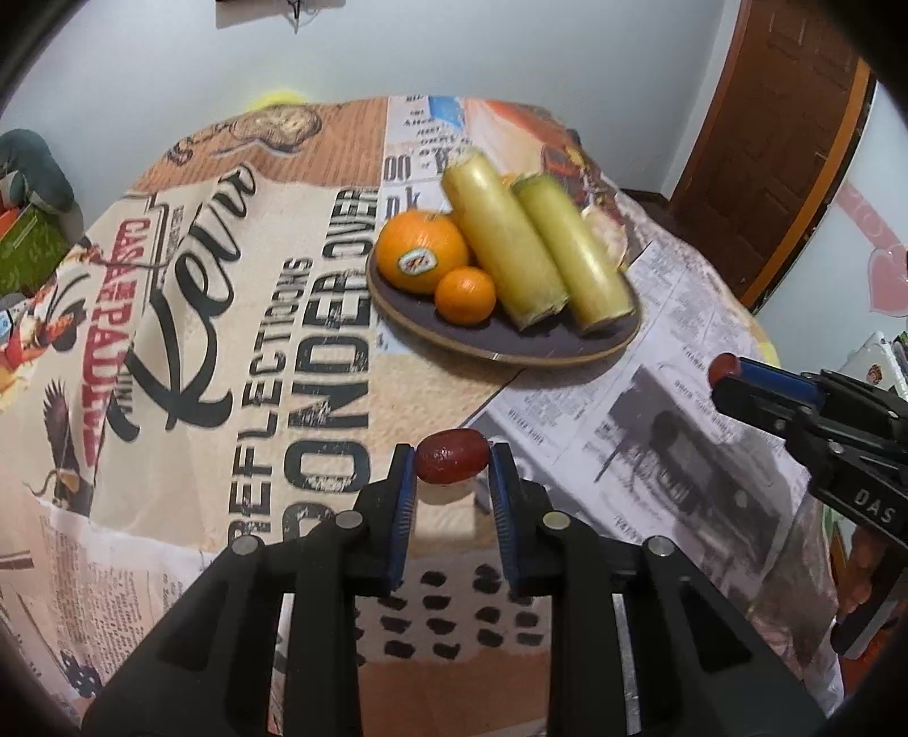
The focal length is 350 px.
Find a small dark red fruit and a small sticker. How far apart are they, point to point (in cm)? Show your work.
Small dark red fruit: pixel (449, 456), depth ≈ 11.5 cm
Small sticker: pixel (414, 262), depth ≈ 19.3 cm
Offset across the image ≈ 9.2 cm
Depth offset = 19.3 − 11.5 = 7.8 cm
Total distance = √(offset across the image² + depth offset²) = √(9.2² + 7.8²) = 12.1 cm
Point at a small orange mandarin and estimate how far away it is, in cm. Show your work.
Pixel: (465, 292)
Edges: (434, 295), (495, 295)
Size in the image = 495 − 434 = 61 px
Real size ≈ 3.4 cm
Depth = focal length × real size ÷ size in the image = 350 × 3.4 ÷ 61 = 19.5 cm
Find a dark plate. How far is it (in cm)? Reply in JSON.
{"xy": [553, 341], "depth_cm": 20.5}
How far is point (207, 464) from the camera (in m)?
0.141
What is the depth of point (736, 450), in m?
0.183
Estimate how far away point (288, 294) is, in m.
0.216
